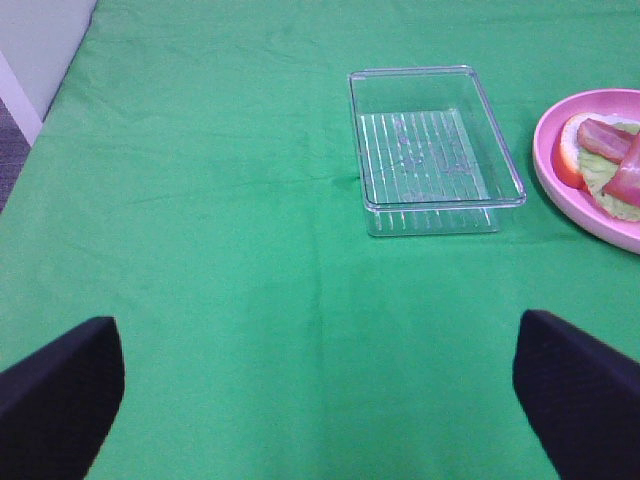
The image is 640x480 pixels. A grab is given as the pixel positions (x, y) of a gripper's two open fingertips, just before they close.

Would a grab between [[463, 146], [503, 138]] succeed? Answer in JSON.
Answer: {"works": true}

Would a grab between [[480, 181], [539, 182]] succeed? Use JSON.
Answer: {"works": false, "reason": "off_balance"}

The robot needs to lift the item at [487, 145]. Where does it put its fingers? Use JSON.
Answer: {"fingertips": [[453, 121], [500, 122]]}

